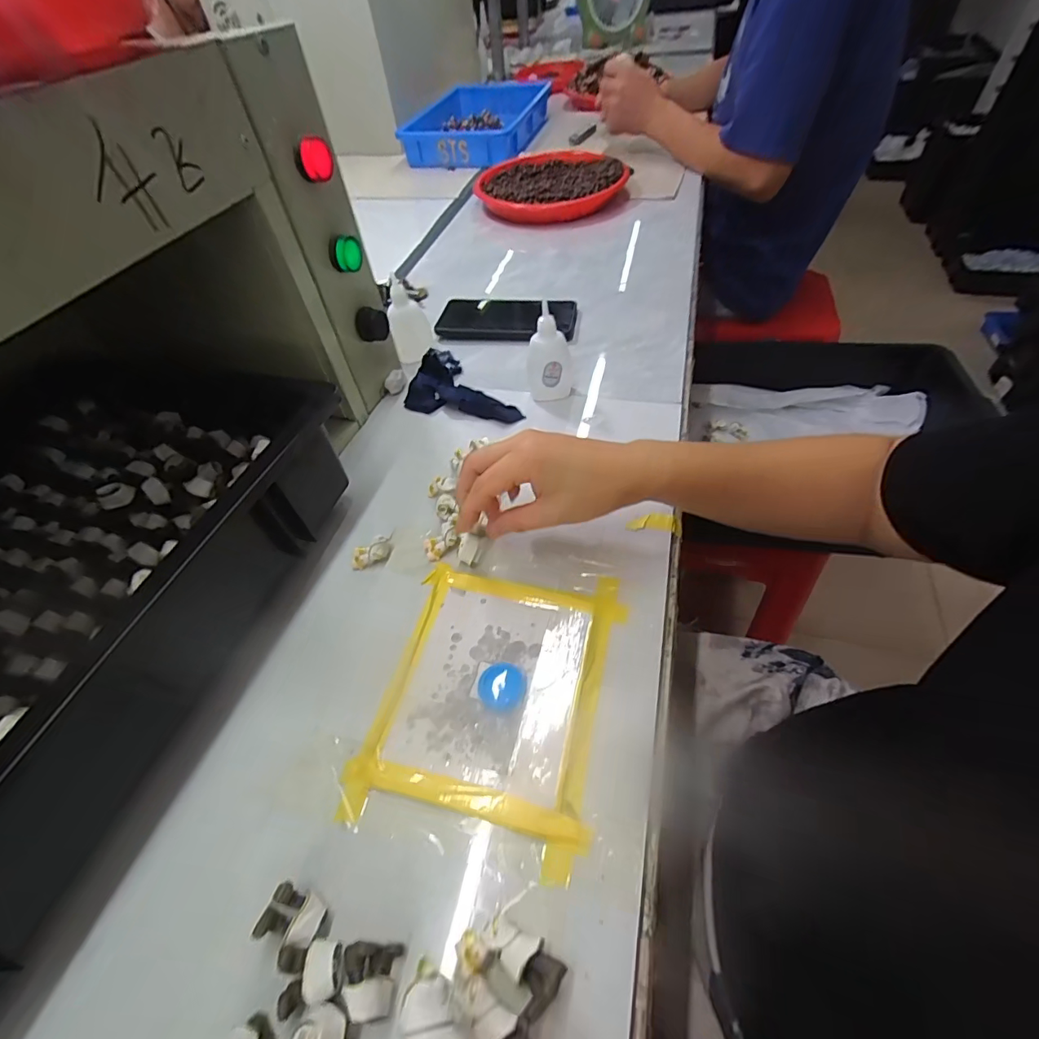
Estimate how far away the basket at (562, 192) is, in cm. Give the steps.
Opposite edges: (473, 191), (632, 173)
Actual size ≈ 26.9 cm
Size in pixels = √((632 − 473)² + (191 − 173)²) = 160 px
Focal length ≈ 480 px
Depth = focal length × actual size / size in pixels = 480 × 26.9 / 160 = 80.7 cm
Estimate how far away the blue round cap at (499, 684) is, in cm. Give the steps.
Opposite edges: (477, 687), (527, 687)
Actual size ≈ 3.2 cm
Size in pixels = 527 − 477 = 50 px
Depth = focal length × actual size / size in pixels = 480 × 3.2 / 50 = 30.7 cm
